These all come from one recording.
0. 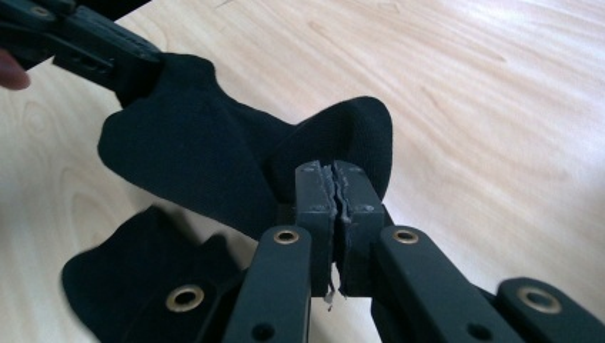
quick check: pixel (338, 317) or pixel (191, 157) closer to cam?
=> Pixel (191, 157)
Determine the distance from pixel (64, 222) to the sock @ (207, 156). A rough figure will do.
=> ~6 inches
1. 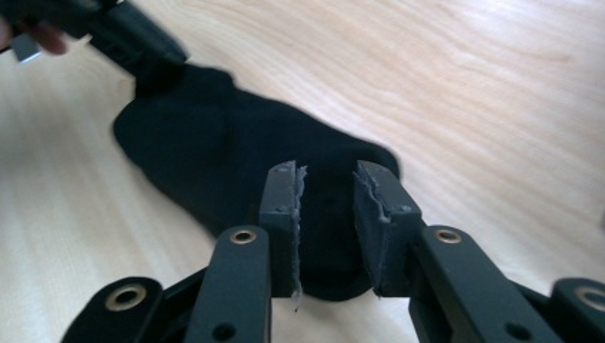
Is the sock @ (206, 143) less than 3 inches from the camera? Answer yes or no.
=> No
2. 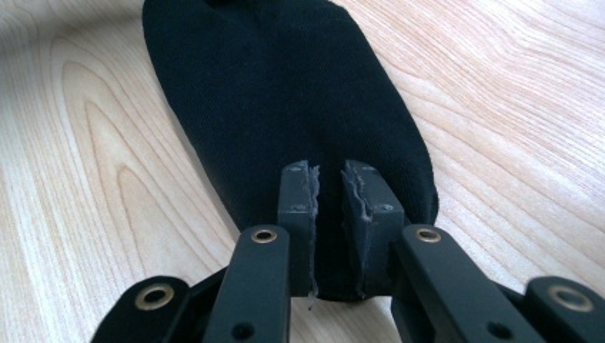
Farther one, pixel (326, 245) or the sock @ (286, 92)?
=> The sock @ (286, 92)
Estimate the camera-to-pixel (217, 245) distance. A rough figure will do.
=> ~4 inches
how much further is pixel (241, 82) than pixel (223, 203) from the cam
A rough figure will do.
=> ~1 inch
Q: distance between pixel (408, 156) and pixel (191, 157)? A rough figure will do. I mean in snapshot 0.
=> ~5 inches
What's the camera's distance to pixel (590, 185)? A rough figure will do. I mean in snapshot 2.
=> ~4 inches
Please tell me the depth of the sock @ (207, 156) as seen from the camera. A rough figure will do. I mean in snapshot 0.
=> ~5 inches
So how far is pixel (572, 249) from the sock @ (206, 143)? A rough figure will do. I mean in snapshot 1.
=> ~7 inches
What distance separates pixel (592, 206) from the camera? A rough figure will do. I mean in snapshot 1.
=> ~6 inches
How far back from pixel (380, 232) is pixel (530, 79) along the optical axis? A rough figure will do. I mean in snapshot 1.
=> ~4 inches
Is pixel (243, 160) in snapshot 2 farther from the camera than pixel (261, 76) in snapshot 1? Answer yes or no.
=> No
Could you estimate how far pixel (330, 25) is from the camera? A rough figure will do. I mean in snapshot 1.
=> ~10 inches
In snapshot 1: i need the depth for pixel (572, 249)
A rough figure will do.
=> ~5 inches
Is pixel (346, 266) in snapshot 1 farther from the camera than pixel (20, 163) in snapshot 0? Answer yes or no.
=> No
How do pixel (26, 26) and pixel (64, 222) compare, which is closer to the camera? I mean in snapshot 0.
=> Pixel (26, 26)
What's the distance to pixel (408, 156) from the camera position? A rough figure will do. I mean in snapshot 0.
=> ~7 inches
